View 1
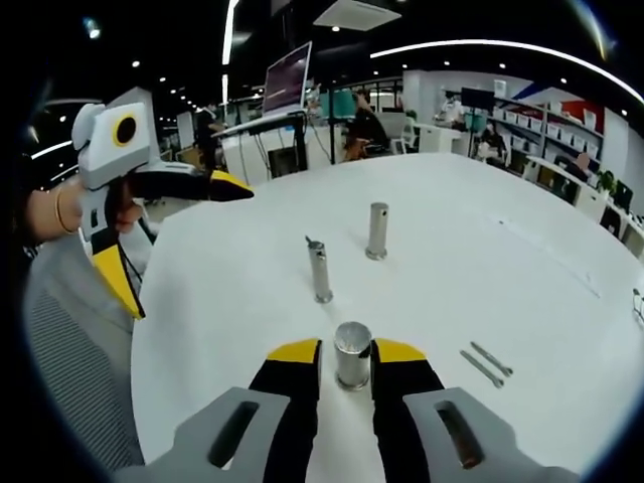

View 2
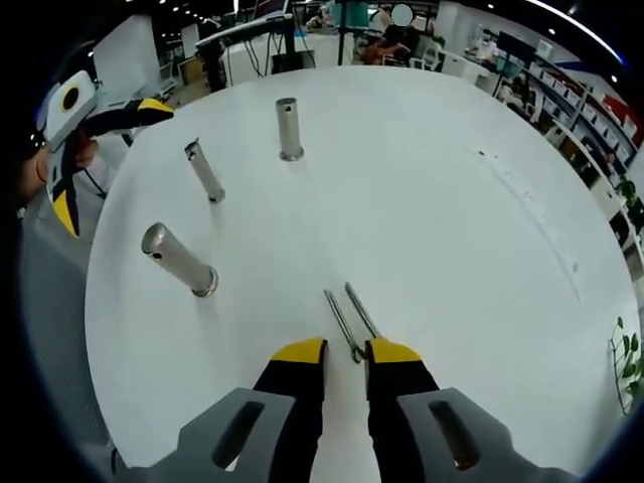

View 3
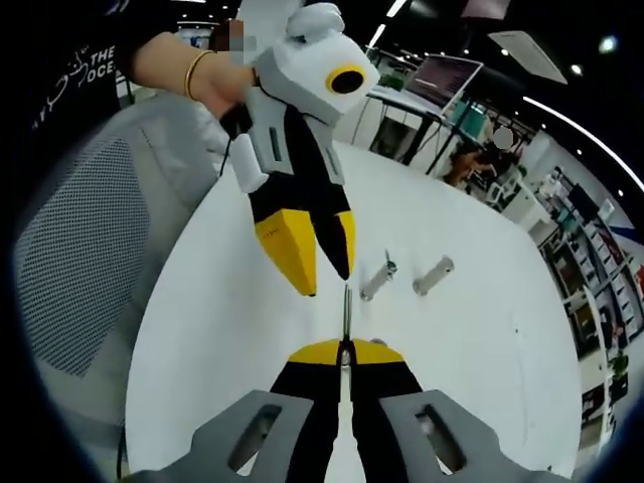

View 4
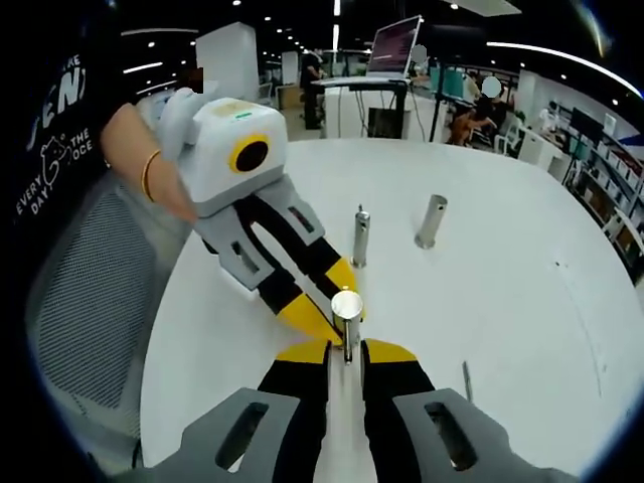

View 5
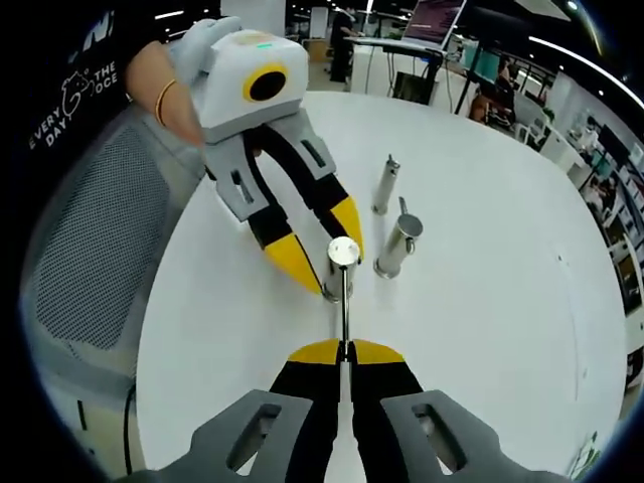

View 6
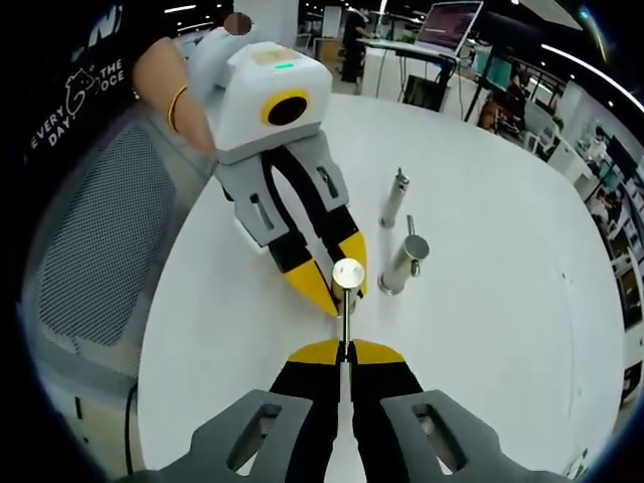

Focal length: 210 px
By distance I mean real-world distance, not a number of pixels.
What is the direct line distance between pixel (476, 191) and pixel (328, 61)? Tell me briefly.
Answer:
Approximately 490.0cm.
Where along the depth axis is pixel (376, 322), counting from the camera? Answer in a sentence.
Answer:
The depth is 17.2cm.
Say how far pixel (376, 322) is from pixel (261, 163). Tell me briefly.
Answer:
Looks like 15.3cm.
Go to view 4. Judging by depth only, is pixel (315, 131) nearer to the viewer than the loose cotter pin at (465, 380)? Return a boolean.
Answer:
False
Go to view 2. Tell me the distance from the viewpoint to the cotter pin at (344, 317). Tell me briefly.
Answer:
Estimated at 13.2cm.
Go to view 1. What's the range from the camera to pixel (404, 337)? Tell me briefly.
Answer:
Close to 16.2cm.
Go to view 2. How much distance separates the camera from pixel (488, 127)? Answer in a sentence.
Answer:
The camera is 31.0cm from pixel (488, 127).
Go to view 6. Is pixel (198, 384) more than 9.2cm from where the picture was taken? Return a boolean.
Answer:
True
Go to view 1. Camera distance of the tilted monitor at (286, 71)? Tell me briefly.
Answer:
54.4cm, roughly.
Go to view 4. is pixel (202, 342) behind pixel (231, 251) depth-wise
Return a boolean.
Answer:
True
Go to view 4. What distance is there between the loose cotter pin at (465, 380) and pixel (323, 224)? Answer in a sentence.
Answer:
I get 23.9cm.
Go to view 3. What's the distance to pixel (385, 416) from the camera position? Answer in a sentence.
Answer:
It's 4.5cm away.
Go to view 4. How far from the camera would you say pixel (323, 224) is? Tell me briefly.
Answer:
About 27.4cm.
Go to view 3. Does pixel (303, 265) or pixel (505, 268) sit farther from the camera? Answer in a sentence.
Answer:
Pixel (505, 268) sits farther back.
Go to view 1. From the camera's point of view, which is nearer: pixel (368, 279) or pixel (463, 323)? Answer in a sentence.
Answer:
Pixel (463, 323) is nearer.
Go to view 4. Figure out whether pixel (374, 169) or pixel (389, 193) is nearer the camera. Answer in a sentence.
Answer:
It looks like pixel (389, 193) is nearer.
